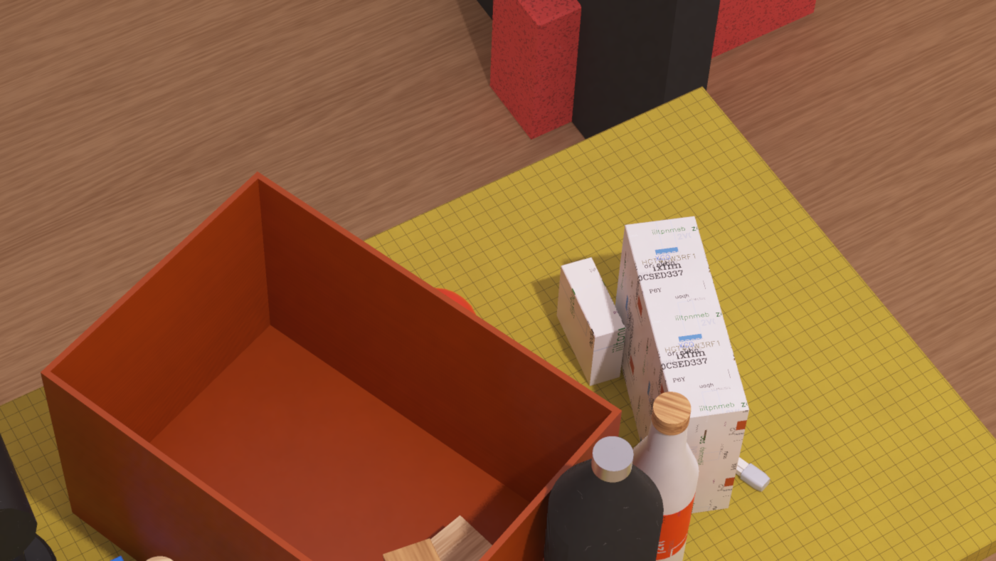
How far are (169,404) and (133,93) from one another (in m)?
1.510

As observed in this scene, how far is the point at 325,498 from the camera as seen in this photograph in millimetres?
2092

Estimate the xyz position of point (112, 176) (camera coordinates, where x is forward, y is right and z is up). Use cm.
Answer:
(345.9, -55.5, 14.9)

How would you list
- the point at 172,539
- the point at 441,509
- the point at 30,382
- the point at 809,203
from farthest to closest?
the point at 809,203
the point at 30,382
the point at 441,509
the point at 172,539

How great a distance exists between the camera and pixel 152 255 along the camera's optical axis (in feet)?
11.091

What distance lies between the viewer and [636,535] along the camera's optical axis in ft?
5.915

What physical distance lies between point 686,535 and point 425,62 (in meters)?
1.691

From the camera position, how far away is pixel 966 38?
366.2cm

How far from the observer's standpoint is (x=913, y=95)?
3.593m

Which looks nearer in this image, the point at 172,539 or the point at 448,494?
the point at 172,539

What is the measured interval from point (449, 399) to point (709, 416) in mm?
235

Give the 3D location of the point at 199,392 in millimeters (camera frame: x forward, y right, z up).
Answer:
(2150, -267, -100)

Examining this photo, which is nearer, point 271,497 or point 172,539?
point 172,539

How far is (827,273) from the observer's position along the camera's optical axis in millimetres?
2253

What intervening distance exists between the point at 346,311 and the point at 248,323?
0.122 metres

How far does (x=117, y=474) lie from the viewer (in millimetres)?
1944

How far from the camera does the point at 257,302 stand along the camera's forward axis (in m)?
2.150

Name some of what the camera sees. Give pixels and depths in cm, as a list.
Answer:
- box (590, 321): 211.7 cm
